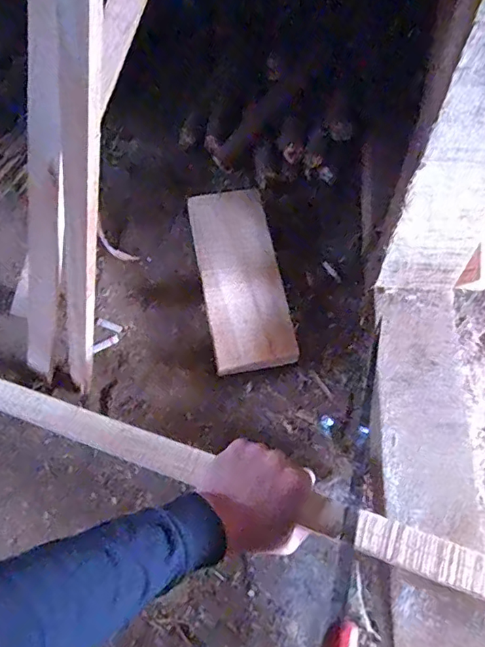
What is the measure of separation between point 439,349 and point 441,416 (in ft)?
0.247

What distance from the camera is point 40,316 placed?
55.7 centimetres

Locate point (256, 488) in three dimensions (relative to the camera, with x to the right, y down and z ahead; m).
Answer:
(0.012, 0.144, 0.439)

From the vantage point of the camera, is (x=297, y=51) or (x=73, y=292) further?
(x=297, y=51)

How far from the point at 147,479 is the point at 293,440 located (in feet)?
0.560

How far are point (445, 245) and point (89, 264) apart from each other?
34.3cm

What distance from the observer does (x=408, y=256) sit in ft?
1.724

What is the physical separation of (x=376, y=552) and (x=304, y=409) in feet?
0.652

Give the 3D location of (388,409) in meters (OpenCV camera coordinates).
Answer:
(0.149, 0.087, 0.514)

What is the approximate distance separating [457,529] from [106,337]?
0.441m

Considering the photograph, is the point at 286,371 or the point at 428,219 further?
the point at 286,371

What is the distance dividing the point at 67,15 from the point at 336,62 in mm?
475

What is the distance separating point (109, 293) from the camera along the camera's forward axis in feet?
2.168

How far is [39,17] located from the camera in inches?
12.76

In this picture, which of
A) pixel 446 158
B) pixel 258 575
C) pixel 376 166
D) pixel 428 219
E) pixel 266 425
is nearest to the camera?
pixel 446 158

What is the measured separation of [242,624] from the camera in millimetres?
510

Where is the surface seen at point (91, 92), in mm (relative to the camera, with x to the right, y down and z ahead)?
(-95, -145, 318)

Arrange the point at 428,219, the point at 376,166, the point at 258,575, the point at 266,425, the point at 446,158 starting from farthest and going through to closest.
1. the point at 376,166
2. the point at 266,425
3. the point at 258,575
4. the point at 428,219
5. the point at 446,158

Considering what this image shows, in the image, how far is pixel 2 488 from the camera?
57.2 cm

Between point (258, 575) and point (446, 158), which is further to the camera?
point (258, 575)

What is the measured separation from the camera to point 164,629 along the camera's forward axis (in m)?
0.502

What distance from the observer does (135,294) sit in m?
0.667

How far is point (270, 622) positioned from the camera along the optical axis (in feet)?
1.679
